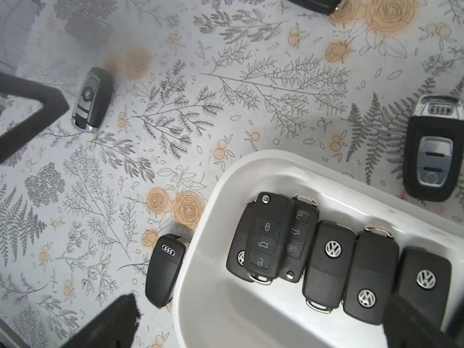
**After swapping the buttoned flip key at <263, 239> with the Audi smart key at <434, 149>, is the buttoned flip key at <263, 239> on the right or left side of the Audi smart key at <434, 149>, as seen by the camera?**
right

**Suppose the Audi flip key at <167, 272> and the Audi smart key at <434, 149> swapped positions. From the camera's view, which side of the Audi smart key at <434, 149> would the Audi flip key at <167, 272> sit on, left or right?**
right

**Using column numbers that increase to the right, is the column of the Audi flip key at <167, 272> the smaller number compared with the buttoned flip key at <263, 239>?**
yes

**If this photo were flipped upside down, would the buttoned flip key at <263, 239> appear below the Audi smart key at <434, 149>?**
no

